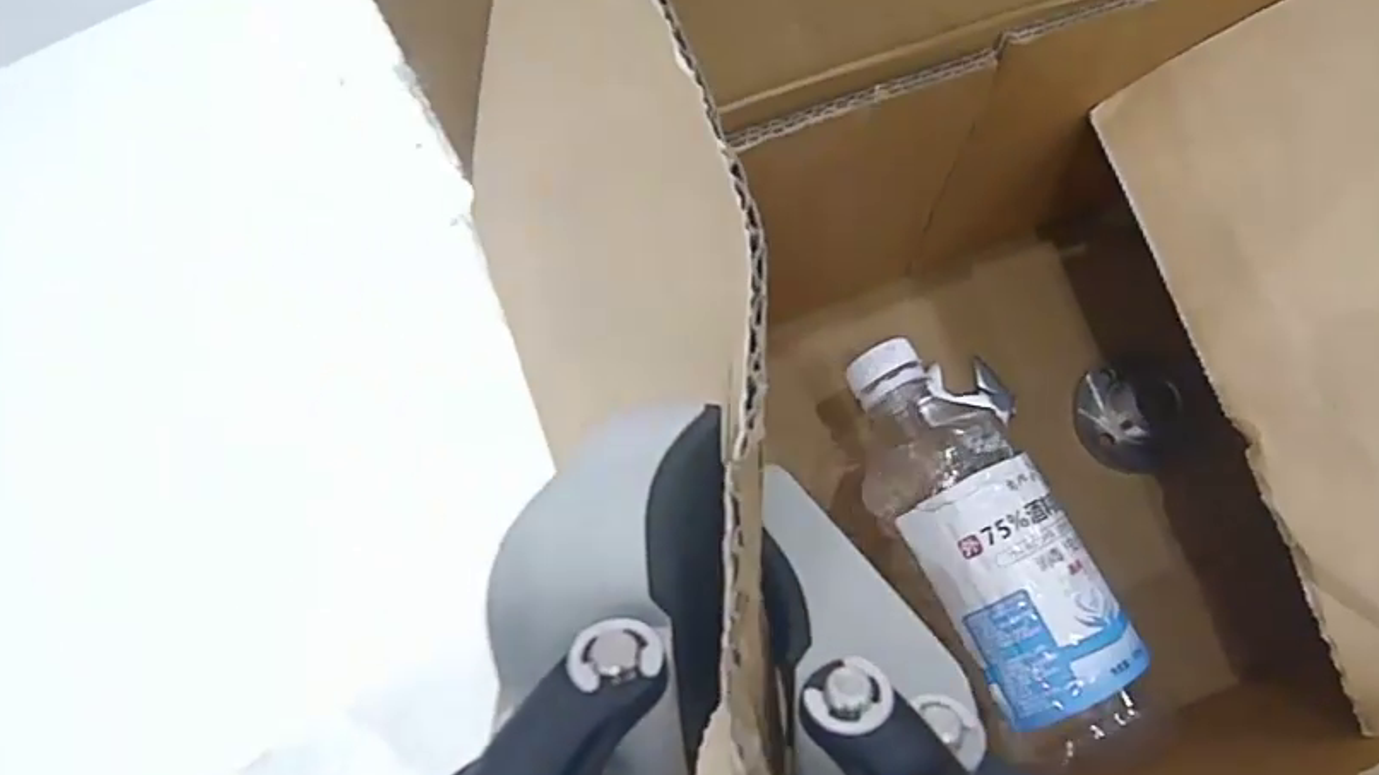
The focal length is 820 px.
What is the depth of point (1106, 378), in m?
0.361
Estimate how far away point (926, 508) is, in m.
0.306
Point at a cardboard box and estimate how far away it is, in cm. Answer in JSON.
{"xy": [1056, 23], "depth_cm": 22.9}
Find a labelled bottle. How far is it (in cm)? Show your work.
Position in the image: (1056, 650)
Edge pixels: (870, 348), (1106, 744)
Size in pixels = sqrt((1106 - 870)^2 + (744 - 348)^2) = 461 px
Physical size ≈ 17.5 cm
Distance from the camera = focal length * physical size / size in pixels = 820 * 17.5 / 461 = 31.1 cm
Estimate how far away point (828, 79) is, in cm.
22.5
